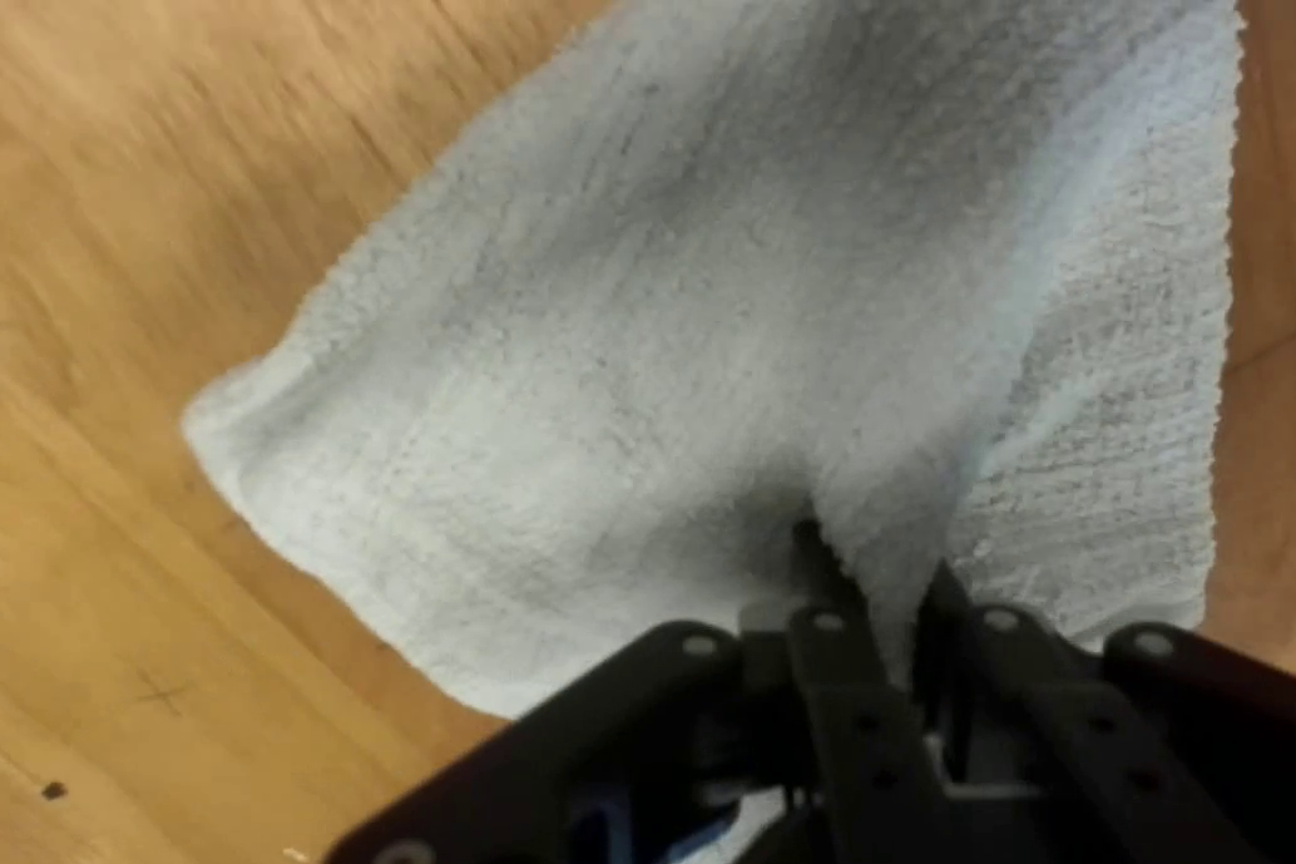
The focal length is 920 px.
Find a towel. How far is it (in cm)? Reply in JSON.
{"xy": [593, 365], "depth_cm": 15.7}
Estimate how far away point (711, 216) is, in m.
0.15
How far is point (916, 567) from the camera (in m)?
0.15
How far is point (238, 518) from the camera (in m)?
0.19
